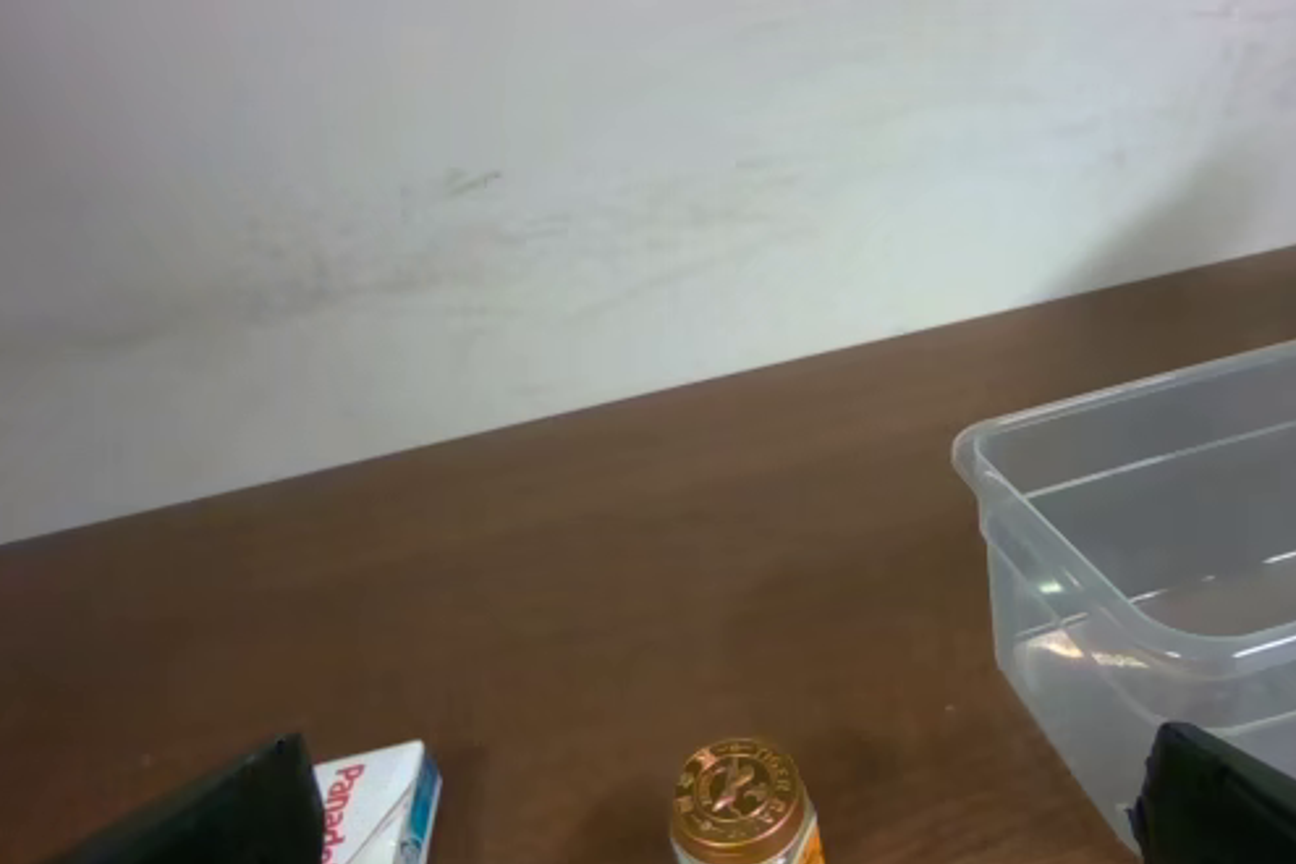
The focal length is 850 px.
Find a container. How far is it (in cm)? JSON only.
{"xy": [744, 815], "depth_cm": 23.6}
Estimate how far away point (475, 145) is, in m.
0.538
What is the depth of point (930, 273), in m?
0.632
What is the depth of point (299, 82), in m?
0.505
